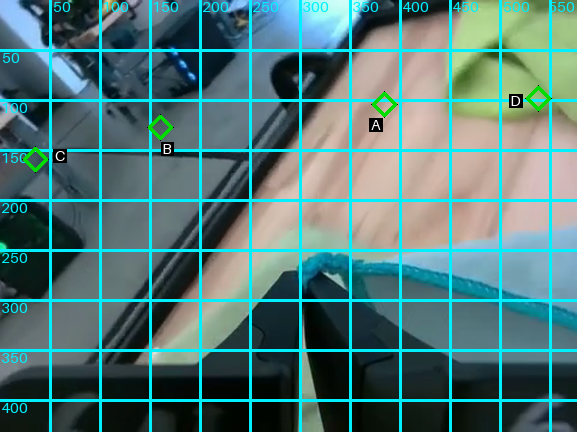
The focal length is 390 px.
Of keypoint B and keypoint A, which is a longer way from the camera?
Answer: keypoint B
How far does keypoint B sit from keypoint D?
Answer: approx. 3105 millimeters
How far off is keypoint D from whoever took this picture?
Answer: approx. 310 millimeters
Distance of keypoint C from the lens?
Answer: approx. 2418 millimeters
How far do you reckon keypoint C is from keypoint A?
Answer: approx. 2664 millimeters
